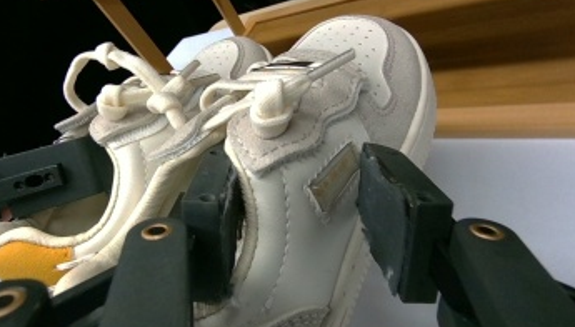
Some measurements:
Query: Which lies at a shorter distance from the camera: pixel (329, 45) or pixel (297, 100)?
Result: pixel (297, 100)
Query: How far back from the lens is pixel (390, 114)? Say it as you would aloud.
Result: thirteen centimetres
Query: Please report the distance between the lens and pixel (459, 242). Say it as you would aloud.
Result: seven centimetres
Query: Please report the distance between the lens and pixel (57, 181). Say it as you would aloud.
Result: eleven centimetres
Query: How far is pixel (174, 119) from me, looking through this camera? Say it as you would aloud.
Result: fifteen centimetres
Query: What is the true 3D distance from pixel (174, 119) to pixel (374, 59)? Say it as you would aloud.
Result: eight centimetres
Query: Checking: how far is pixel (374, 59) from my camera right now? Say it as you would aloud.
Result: fourteen centimetres
